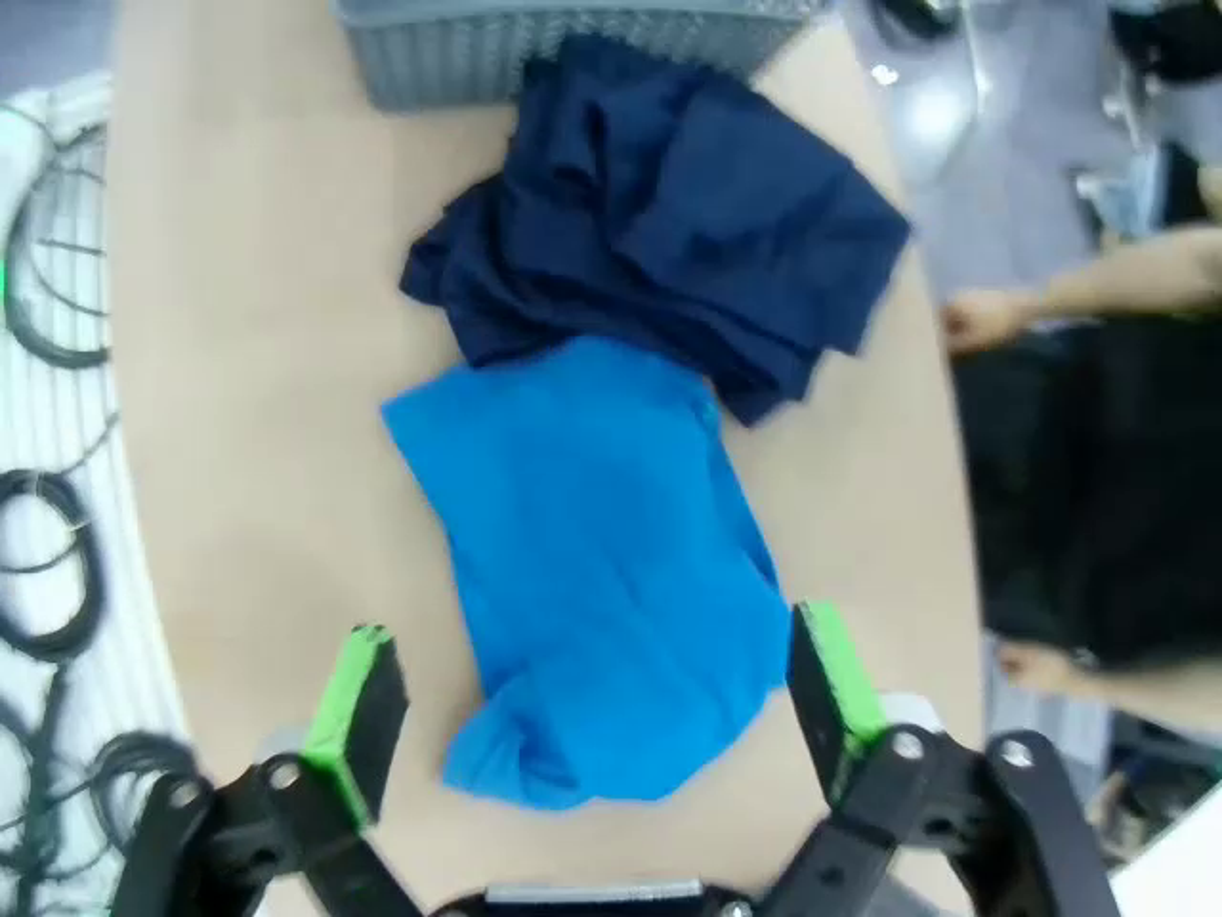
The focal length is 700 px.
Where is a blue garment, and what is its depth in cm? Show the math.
Pixel: (617, 577)
Opposite edges: (558, 350), (632, 797)
Size in the image = √((632 − 558)² + (797 − 350)²) = 453 px
Actual size ≈ 27.2 cm
Depth = focal length × actual size / size in the image = 700 × 27.2 / 453 = 42.0 cm
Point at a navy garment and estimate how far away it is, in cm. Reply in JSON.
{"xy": [659, 214], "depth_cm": 34.2}
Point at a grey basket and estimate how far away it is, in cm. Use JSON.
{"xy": [426, 52], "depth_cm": 33.8}
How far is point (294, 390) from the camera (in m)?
0.40
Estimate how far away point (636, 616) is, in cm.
39.2
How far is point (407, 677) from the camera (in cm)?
41.8
